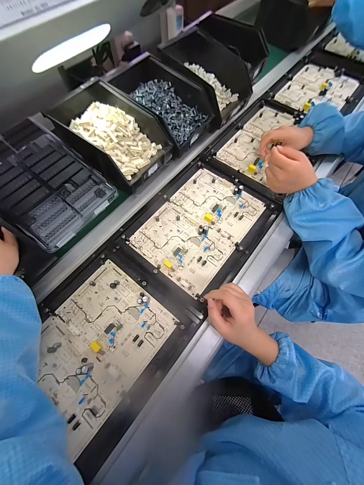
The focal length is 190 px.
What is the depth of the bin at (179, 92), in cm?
49.3
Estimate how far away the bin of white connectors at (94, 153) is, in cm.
46.9
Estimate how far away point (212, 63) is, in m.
0.48
